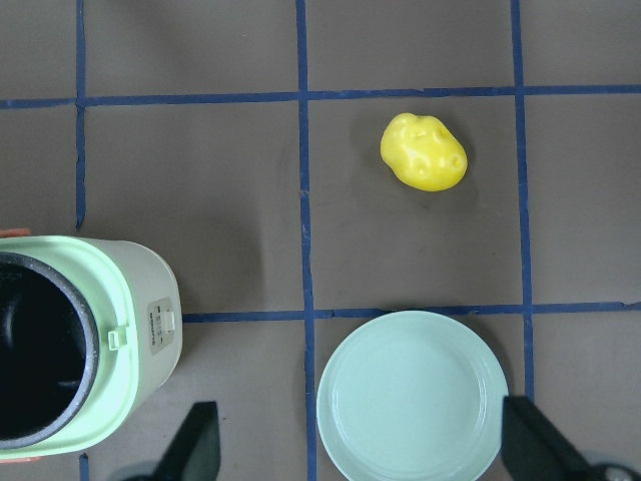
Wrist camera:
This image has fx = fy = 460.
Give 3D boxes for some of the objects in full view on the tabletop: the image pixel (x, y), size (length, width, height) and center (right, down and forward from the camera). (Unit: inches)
yellow potato: [421, 151]; [3.5, 2.5, 2.0]; [4.0, -3.4, 18.7] in

